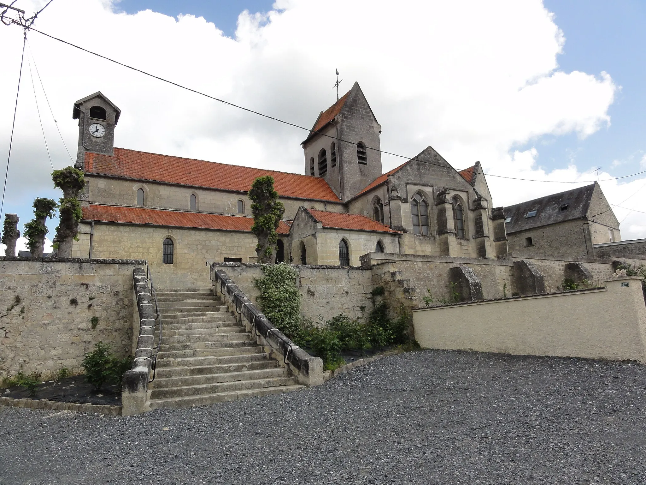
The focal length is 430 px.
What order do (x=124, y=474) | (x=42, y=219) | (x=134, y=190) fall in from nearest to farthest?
(x=124, y=474)
(x=42, y=219)
(x=134, y=190)

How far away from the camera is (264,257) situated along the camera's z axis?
52.6ft

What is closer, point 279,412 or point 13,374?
point 279,412

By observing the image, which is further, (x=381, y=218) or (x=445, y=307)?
(x=381, y=218)

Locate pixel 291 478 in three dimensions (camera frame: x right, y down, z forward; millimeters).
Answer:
(-332, 2469, 4516)

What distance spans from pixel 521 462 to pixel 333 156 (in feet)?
88.2

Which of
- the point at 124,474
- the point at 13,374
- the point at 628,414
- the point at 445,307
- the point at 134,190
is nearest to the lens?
the point at 124,474

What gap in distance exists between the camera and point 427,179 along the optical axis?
25344 millimetres

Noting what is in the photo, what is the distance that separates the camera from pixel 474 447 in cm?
505

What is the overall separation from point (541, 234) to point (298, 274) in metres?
29.1

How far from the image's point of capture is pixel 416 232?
80.4 ft

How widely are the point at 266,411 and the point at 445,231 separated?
1951 cm

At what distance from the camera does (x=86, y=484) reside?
4.55m

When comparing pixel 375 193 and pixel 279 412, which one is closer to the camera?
pixel 279 412

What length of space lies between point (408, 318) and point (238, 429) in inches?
340

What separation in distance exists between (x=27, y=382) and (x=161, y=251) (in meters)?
10.9

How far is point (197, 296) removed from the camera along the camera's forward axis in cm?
1280

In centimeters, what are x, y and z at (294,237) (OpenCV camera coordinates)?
(-149, -25, 2227)

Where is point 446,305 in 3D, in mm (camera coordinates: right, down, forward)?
(3621, 1850, 12594)

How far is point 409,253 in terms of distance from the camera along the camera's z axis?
23.5 metres

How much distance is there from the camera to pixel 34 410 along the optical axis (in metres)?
7.92

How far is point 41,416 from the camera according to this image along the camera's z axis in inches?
292

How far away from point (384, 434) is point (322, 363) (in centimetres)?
361
